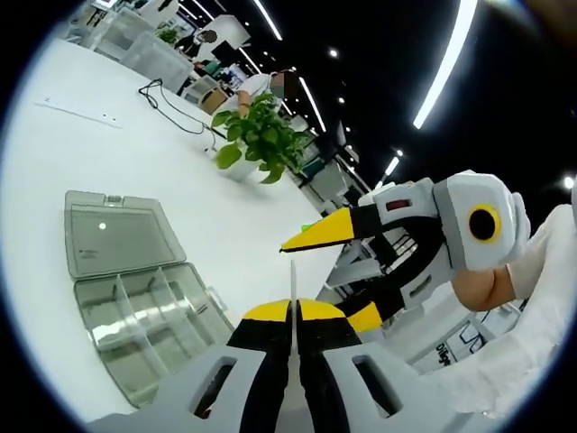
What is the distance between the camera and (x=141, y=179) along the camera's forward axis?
270 millimetres

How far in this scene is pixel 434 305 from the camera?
1.653m

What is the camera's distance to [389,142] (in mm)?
3788

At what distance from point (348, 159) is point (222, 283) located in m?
5.701

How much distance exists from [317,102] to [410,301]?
18.327 feet

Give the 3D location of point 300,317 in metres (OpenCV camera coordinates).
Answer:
(0.004, 0.050, 0.085)

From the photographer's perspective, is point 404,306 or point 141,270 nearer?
point 404,306

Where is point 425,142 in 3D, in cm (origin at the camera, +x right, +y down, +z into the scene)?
(254.0, -139.8, 280.4)

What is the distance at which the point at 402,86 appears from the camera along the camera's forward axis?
2237 millimetres

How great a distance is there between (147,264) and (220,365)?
19.2 centimetres

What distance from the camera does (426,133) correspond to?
256.8cm

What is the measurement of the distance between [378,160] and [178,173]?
527.4 cm

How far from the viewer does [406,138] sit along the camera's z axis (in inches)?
126.59

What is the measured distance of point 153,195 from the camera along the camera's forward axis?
0.279 meters

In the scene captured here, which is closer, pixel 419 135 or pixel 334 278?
pixel 334 278

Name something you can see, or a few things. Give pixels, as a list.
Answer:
- thin clear divider [293,284]
- box [136,316]

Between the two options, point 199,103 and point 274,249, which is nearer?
point 274,249

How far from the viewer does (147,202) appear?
0.736ft
